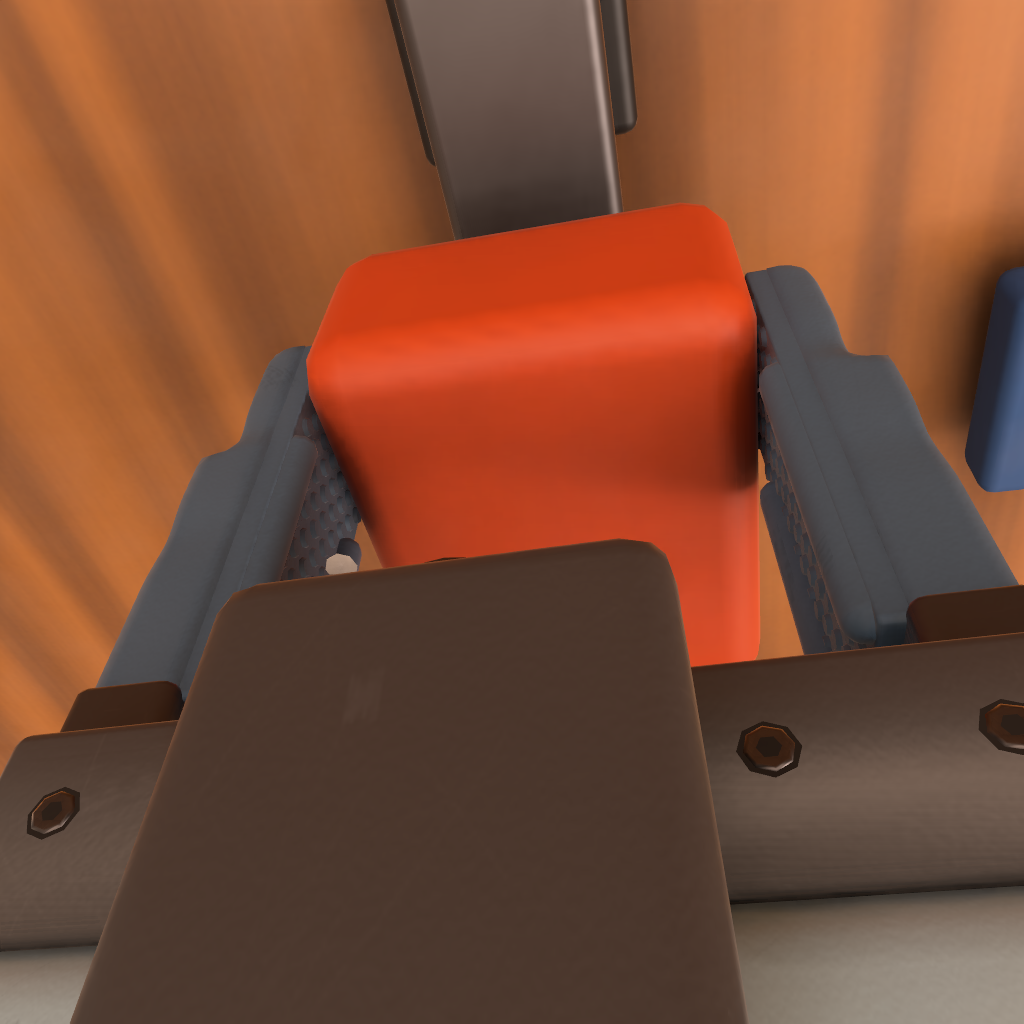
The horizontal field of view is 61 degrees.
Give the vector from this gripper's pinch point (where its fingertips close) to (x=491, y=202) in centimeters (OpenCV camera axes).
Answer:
(-0.9, -3.7, 1.5)

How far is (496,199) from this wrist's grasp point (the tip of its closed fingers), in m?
0.041

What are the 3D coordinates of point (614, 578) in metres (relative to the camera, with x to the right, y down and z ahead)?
(0.006, 0.004, 0.054)

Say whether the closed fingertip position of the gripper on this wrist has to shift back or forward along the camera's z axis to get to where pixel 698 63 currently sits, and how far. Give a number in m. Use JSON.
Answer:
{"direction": "forward", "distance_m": 0.033}

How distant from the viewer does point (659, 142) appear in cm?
20.1

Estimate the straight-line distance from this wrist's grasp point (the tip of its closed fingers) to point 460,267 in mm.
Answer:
25

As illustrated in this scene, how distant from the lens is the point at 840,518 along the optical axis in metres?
0.098

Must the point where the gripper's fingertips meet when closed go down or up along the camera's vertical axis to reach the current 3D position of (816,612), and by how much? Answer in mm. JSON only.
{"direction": "down", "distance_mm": 38}

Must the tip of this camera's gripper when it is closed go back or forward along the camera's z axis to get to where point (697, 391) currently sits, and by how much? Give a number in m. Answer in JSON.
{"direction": "back", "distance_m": 0.029}

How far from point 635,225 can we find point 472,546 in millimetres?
60

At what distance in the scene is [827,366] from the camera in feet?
0.383

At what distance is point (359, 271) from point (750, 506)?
0.077m

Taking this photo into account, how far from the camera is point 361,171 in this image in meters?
0.209

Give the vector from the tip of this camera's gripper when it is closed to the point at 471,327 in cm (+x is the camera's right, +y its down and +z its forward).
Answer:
(-1.1, -0.3, -2.8)

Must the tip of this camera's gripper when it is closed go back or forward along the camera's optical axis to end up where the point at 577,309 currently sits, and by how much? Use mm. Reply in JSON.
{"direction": "back", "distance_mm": 31}

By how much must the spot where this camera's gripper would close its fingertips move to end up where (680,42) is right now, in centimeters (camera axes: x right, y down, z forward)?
(3.1, -7.6, 3.1)

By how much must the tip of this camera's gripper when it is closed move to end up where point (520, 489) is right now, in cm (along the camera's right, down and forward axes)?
(-0.4, 2.1, -1.4)

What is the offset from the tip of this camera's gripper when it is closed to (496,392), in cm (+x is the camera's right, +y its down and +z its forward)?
(-0.8, 0.7, -2.7)

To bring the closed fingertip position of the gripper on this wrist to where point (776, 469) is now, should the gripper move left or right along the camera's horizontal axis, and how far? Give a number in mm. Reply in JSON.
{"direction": "right", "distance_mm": 35}

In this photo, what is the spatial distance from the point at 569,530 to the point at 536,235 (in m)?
0.049
